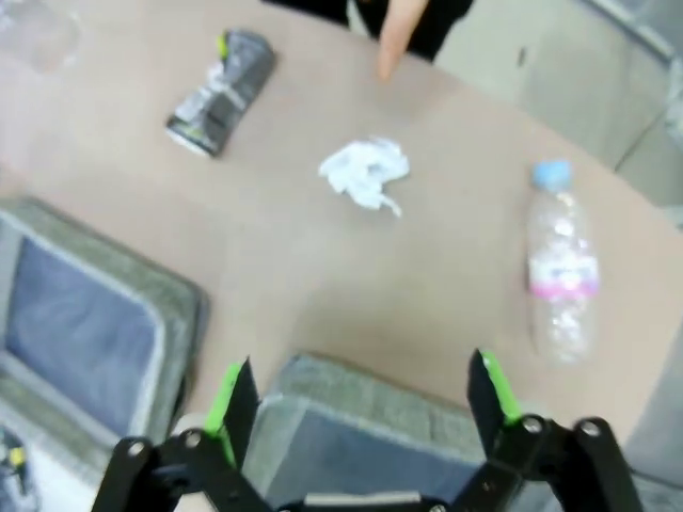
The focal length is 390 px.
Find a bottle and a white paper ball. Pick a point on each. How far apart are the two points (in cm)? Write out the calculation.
Bottle: at (560, 256), depth ≈ 28.3 cm
White paper ball: at (365, 172), depth ≈ 29.7 cm
Gap in the image plane ≈ 17.2 cm
Depth gap = 29.7 - 28.3 = 1.4 cm
Distance = √(gap in the image plane² + depth gap²) = √(17.2² + 1.4²) = 17.3 cm
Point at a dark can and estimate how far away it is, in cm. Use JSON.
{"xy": [221, 94], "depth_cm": 28.7}
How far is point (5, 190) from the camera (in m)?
0.35
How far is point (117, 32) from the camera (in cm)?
33.1
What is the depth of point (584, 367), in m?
0.33
